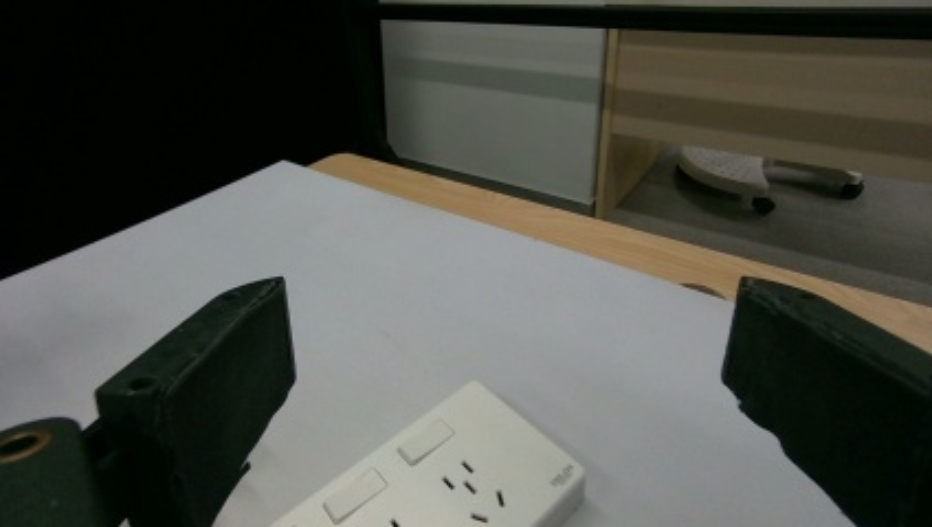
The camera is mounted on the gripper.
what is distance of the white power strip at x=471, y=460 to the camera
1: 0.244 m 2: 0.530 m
1
